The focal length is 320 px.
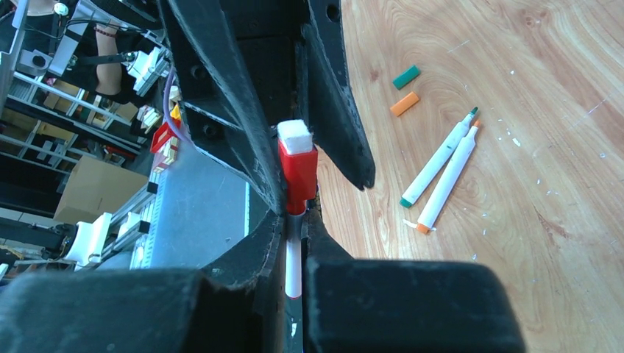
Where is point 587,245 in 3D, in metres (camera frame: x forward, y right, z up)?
(0.205, 0.182, -0.046)

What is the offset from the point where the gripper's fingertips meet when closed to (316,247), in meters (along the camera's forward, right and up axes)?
(-0.057, 0.008, -0.003)

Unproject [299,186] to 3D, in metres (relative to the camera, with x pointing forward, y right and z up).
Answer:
(0.118, -0.004, -0.004)

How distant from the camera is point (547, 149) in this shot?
0.240 meters

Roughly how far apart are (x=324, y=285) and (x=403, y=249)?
28.0 centimetres

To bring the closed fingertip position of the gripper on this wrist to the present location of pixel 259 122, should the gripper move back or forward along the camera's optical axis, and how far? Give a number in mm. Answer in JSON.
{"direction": "back", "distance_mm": 29}

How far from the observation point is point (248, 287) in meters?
0.044

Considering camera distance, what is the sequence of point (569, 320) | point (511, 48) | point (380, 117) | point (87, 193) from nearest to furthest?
point (569, 320) → point (511, 48) → point (380, 117) → point (87, 193)

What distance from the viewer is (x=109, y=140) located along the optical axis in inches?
161.65

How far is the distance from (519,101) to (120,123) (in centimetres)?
471.0

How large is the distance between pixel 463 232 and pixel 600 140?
112 mm

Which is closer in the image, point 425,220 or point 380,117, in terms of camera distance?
point 425,220

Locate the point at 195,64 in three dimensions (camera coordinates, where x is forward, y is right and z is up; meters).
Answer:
(0.147, -0.053, 0.052)

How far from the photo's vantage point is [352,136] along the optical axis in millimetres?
134

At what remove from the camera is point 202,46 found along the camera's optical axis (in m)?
0.121

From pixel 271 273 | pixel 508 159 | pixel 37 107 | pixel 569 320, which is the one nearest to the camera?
pixel 271 273

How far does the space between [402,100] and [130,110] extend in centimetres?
449.3

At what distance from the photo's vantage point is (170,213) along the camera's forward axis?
0.698m

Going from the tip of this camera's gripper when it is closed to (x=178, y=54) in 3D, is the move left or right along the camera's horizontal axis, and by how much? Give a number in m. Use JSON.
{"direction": "left", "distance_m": 0.053}

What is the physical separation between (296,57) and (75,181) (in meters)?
3.670

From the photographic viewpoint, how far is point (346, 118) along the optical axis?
135mm

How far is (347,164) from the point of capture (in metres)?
0.142

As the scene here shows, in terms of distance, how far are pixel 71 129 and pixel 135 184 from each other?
144.7 cm

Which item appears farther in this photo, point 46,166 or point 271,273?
point 46,166

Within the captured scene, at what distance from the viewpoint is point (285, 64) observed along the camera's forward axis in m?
0.172

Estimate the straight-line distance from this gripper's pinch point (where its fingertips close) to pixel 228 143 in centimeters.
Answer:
4.9

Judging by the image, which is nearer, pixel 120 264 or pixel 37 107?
pixel 120 264
